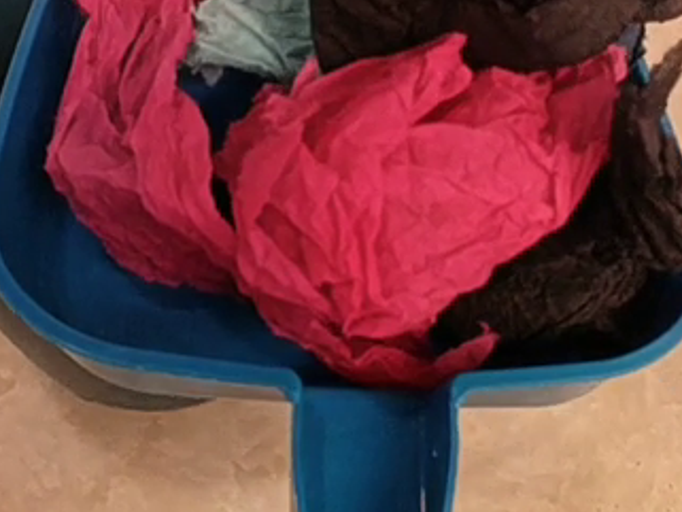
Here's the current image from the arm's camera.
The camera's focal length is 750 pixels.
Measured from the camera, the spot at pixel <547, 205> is 91 mm away.
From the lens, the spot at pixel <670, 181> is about 92 mm away.
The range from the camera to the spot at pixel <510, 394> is 95 mm.
